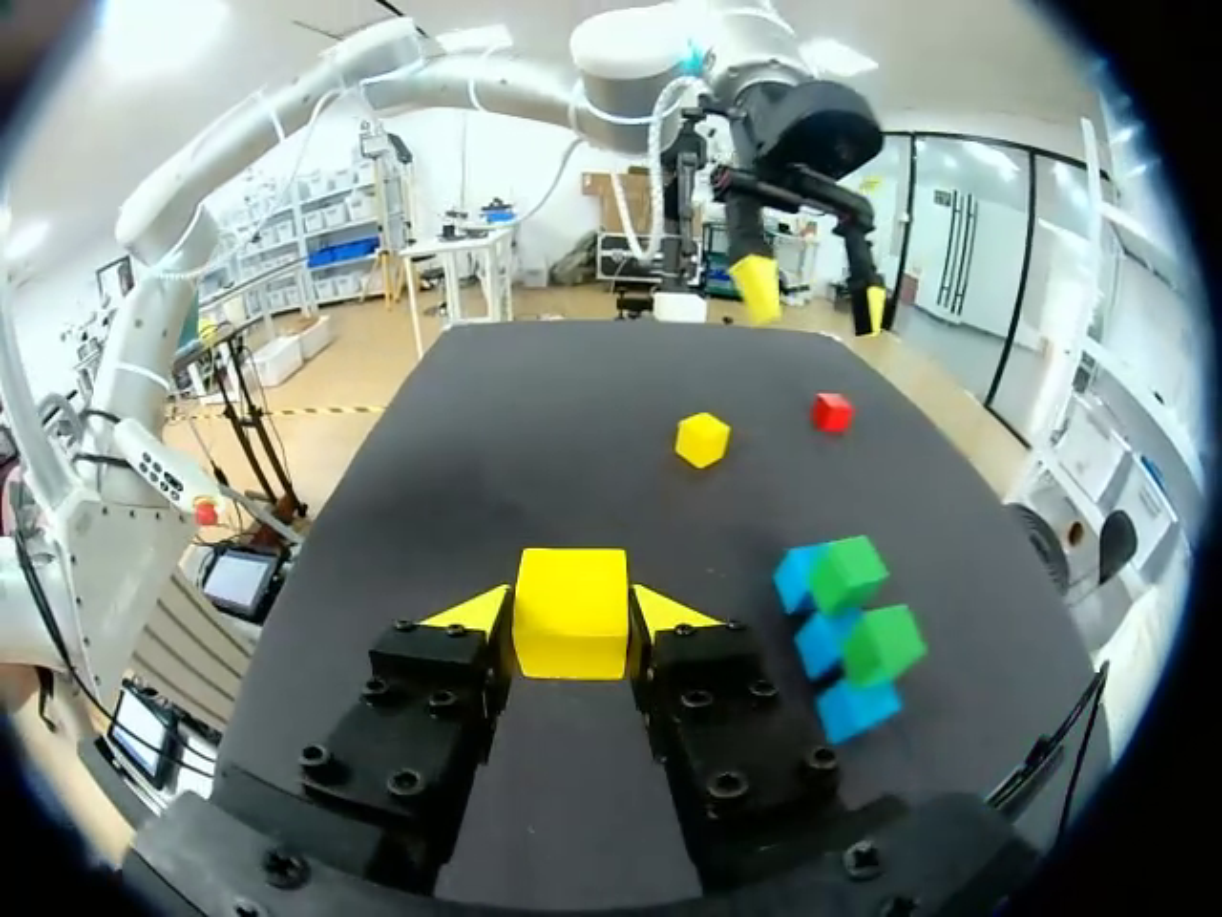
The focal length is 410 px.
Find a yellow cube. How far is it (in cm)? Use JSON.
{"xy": [701, 440], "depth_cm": 31.2}
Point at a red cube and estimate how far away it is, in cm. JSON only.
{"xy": [833, 411], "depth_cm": 35.6}
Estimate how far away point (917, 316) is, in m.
2.966
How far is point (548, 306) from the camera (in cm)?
324.8
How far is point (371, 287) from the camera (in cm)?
378.7
